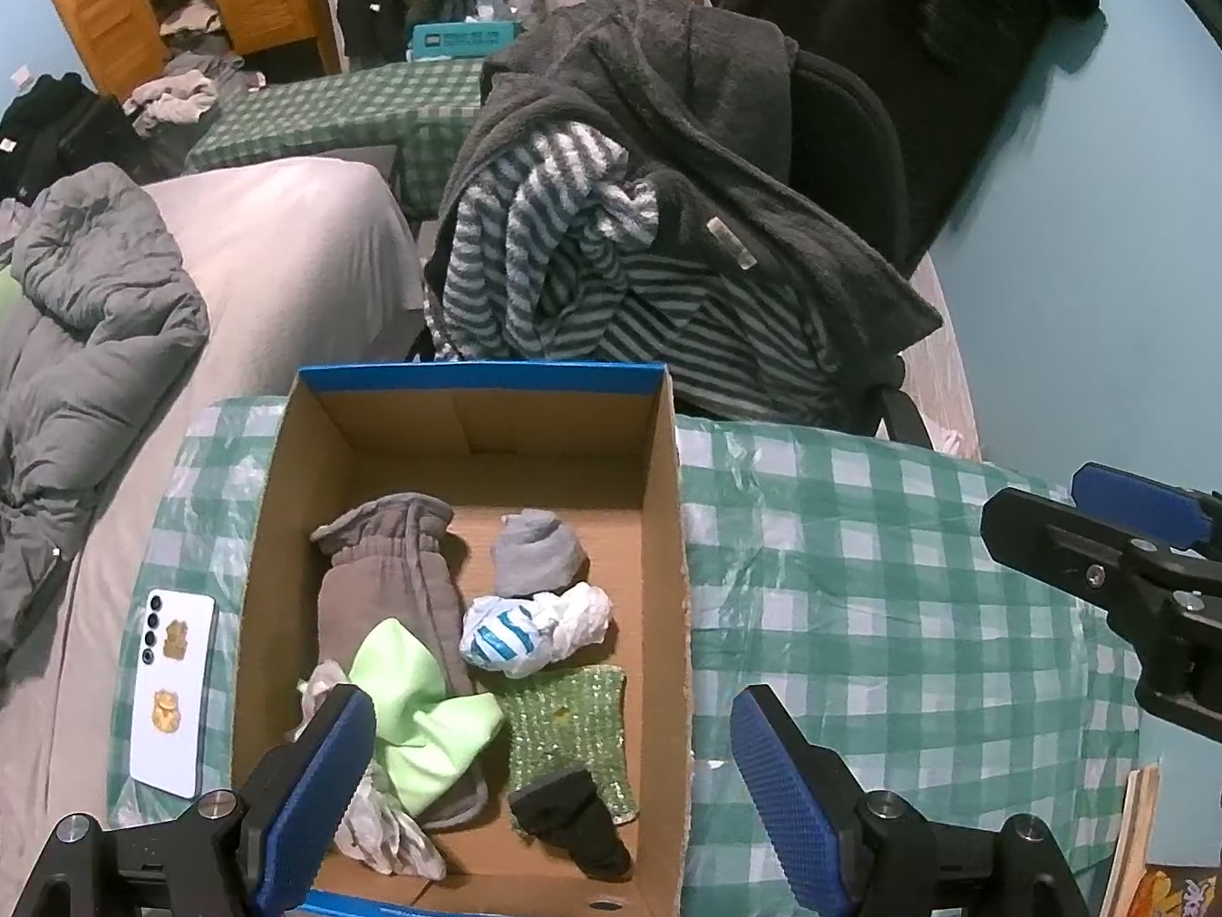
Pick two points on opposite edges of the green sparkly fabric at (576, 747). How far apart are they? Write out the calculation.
Actual size ≈ 7.0 cm
Edge pixels: (510, 754), (622, 743)
Size in the image = √((622 - 510)² + (754 - 743)²) = 113 px
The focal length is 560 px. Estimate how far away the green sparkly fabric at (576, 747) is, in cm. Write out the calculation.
Distance from the camera = focal length · actual size / size in the image = 560 · 7.0 / 113 = 34.7 cm
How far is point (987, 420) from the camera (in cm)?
70.1
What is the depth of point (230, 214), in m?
0.87
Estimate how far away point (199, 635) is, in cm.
36.0
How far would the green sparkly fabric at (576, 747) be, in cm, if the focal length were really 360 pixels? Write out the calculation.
Distance from the camera = focal length · actual size / size in the image = 360 · 7.0 / 113 = 22.3 cm
